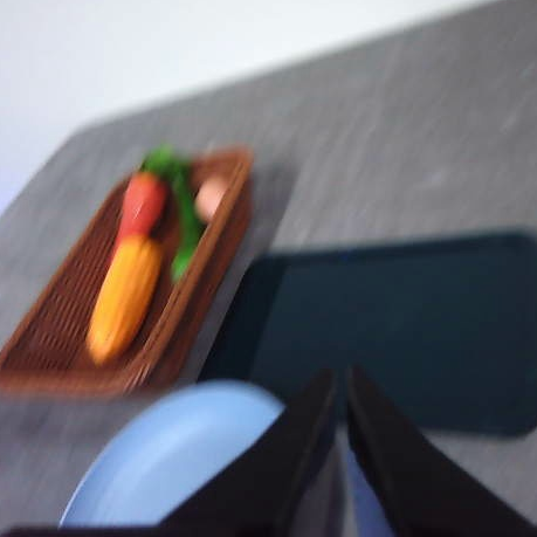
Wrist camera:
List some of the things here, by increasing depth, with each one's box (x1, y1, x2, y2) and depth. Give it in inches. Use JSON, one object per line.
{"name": "light blue plate", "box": [61, 380, 283, 526], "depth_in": 15.7}
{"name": "yellow corn", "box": [87, 235, 163, 365], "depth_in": 19.4}
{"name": "pink round toy food", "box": [195, 175, 228, 222], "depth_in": 21.0}
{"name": "red toy vegetable", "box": [113, 172, 167, 254], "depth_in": 22.7}
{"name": "green toy vegetable", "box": [142, 145, 205, 281], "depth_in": 23.1}

